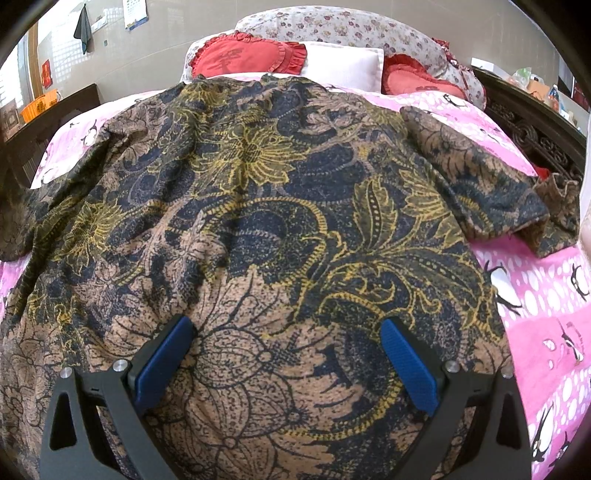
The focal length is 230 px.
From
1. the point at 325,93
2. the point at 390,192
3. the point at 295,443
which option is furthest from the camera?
the point at 325,93

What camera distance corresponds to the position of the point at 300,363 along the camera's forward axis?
0.300 ft

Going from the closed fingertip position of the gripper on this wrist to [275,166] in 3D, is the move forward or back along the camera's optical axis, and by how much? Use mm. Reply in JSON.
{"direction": "forward", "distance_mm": 35}

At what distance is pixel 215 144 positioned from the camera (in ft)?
0.597

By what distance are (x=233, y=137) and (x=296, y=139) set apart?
0.054 metres

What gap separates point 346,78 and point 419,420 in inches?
31.36

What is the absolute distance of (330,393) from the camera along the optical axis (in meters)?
0.083

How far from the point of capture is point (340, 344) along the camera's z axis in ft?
0.315

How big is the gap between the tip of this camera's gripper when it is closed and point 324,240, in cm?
4.9

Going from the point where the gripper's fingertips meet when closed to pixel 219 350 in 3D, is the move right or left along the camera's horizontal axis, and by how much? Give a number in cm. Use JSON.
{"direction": "left", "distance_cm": 3.1}

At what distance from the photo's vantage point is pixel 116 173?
18.6cm

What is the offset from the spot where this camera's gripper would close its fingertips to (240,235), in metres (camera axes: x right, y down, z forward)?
(-0.027, -0.046, 0.000)

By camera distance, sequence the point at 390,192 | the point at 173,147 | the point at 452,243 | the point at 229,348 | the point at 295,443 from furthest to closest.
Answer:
the point at 173,147 > the point at 390,192 > the point at 452,243 > the point at 229,348 > the point at 295,443

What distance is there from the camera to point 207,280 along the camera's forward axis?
11.3cm

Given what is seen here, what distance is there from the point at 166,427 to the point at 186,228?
0.122 meters

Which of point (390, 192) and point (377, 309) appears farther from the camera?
point (390, 192)

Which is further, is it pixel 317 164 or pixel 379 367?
pixel 317 164

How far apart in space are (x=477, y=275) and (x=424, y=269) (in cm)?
3.9

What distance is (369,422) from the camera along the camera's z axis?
0.073m

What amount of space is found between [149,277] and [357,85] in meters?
0.767

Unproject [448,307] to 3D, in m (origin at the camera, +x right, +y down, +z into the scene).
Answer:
(0.092, 0.031, 0.100)

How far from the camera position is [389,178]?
0.154 m

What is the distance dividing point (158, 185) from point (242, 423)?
0.170 metres

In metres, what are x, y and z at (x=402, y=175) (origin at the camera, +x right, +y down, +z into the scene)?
(0.092, -0.060, 0.154)

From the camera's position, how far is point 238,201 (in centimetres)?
14.3

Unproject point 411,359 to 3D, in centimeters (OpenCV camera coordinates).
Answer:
(5.0, 4.2, 7.3)

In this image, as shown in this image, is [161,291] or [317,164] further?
[317,164]
